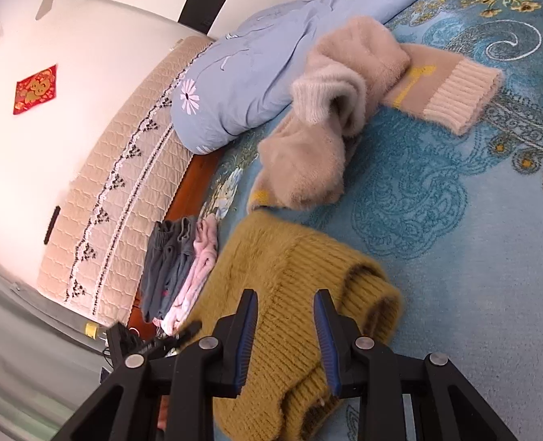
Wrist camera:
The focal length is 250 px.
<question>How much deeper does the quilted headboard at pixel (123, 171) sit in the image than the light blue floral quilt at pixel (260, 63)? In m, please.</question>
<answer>Around 0.29 m.</answer>
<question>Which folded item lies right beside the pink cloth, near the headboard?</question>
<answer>A folded stack of dark grey-blue fabric lies right beside the pink cloth.</answer>
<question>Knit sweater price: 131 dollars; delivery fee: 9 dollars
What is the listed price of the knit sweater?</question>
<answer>The knit sweater is listed at 131 dollars.</answer>
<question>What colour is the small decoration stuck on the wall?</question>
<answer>The wall decoration is red with gold-coloured details.</answer>
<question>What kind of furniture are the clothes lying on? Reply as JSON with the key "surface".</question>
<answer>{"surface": "bed"}</answer>
